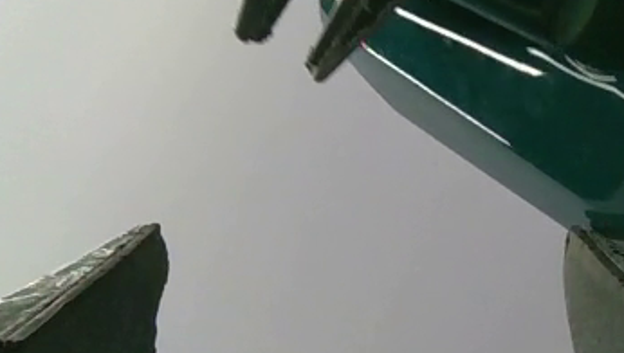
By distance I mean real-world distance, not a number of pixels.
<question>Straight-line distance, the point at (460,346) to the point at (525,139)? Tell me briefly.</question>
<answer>It comes to 40.7 cm.</answer>
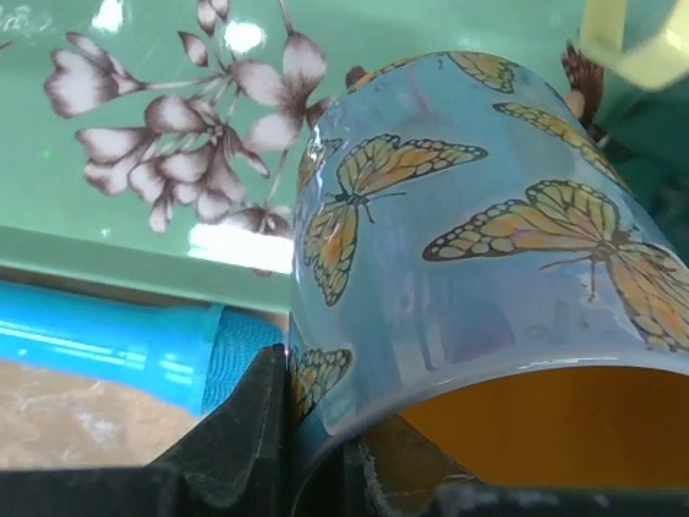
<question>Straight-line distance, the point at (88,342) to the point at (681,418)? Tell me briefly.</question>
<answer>It comes to 21.3 cm.</answer>
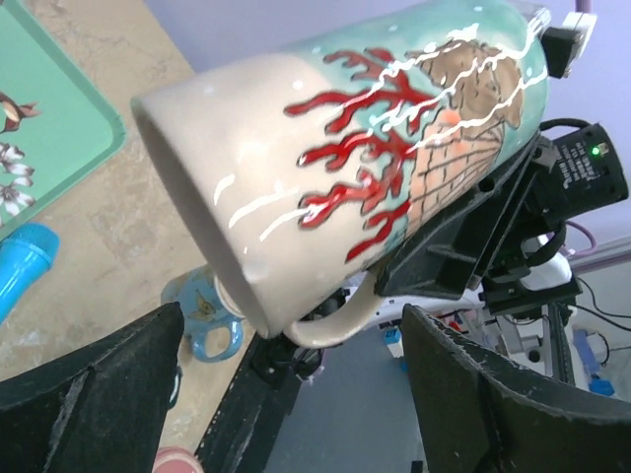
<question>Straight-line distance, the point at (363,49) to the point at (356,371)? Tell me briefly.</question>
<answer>It comes to 82.5 cm.</answer>
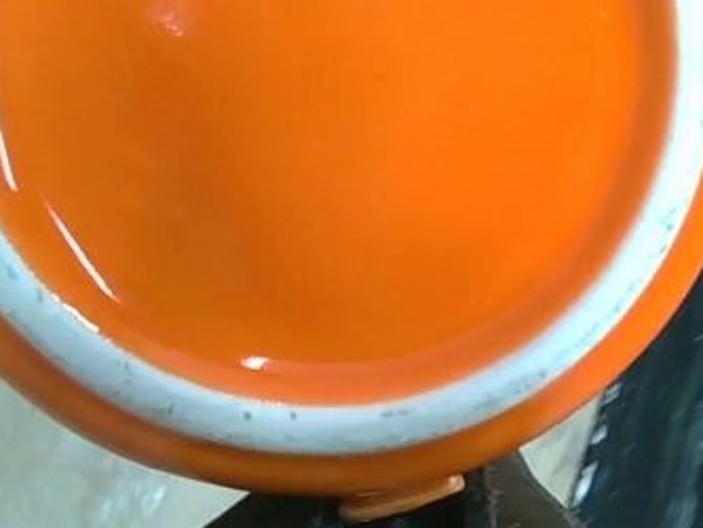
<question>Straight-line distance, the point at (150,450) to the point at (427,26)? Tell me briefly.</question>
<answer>It comes to 5.2 cm.</answer>
